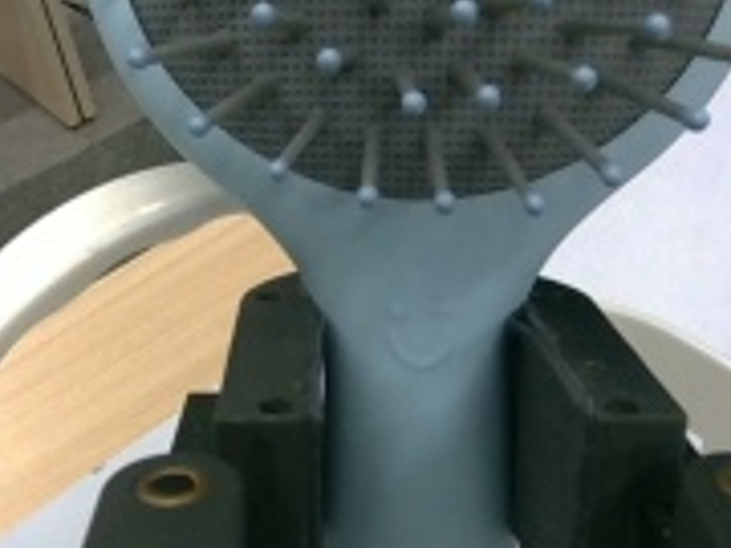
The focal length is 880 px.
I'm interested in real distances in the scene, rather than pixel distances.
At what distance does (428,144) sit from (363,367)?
0.024 metres

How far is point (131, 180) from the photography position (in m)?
0.088

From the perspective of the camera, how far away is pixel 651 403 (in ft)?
0.256

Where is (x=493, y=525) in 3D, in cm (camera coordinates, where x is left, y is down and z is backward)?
(-1.4, 2.7, -9.6)

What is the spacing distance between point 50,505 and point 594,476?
0.224 metres

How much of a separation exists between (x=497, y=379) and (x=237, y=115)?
39 mm

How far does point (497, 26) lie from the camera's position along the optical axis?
3.25 inches

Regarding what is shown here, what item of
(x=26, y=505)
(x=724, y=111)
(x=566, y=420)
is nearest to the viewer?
(x=566, y=420)

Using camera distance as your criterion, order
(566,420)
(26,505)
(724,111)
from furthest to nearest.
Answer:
(724,111), (26,505), (566,420)

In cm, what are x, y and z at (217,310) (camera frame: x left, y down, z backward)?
(5.9, 1.5, -34.9)

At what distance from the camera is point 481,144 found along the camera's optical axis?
8.5 centimetres

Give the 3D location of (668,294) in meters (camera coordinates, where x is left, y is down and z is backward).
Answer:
(-0.106, 0.007, -0.314)

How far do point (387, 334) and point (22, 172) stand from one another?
1.631 meters

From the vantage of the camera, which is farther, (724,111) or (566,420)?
(724,111)

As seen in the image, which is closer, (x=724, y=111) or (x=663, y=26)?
(x=663, y=26)

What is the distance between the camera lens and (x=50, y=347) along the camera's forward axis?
1.130ft

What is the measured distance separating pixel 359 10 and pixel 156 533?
0.162 feet

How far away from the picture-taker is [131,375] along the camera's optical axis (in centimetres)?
32.4

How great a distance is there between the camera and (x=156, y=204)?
0.089 meters

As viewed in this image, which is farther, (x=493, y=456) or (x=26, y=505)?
(x=26, y=505)

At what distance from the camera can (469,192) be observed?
87mm

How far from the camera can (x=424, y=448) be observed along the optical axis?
3.63 inches
